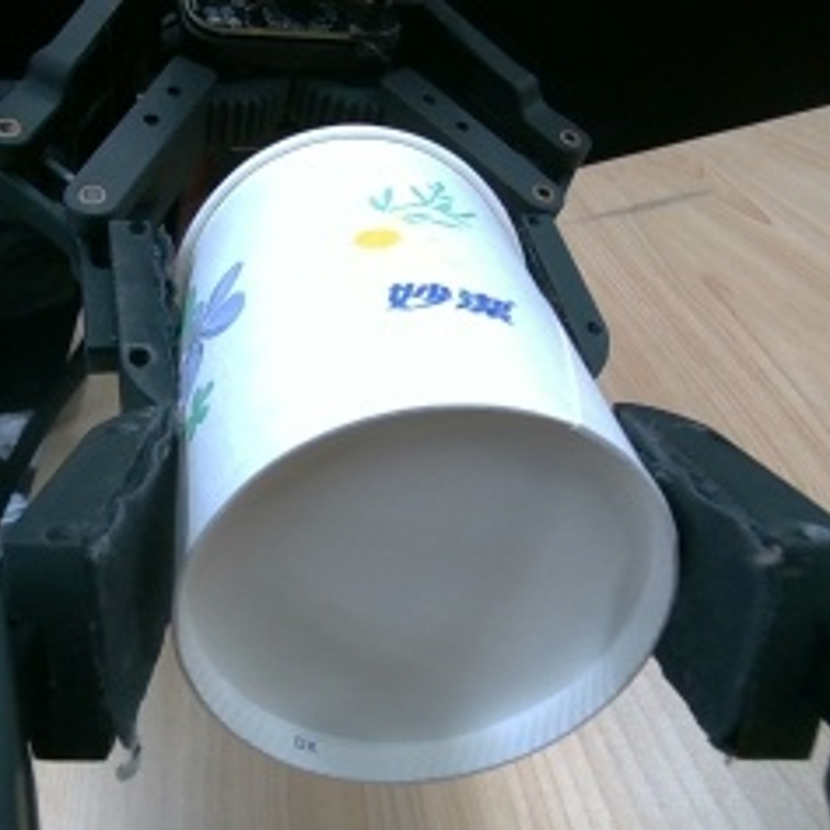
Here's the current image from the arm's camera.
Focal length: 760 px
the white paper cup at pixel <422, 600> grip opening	1.8 inches
